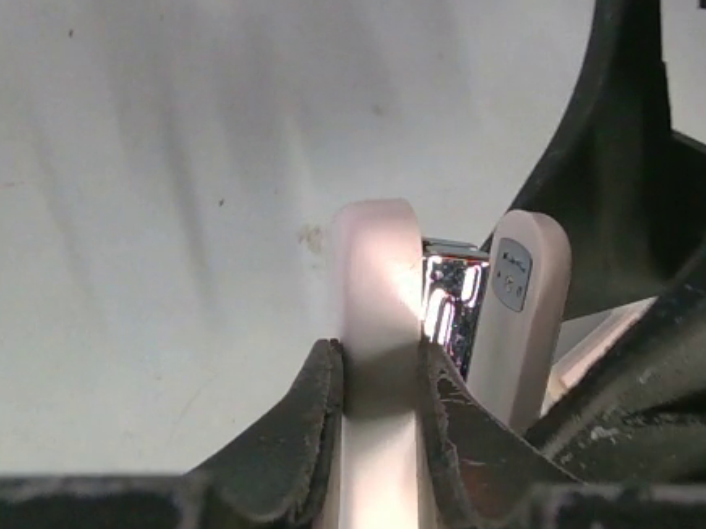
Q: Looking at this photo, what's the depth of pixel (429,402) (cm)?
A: 10.6 cm, roughly.
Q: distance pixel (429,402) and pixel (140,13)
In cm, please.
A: Looks like 25.5 cm.
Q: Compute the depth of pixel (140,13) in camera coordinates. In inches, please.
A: Close to 11.9 in.
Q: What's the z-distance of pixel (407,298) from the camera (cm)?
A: I'd estimate 14.0 cm.
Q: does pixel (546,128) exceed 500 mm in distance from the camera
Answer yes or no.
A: no
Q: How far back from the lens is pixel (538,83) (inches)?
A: It's roughly 13.9 in from the lens.
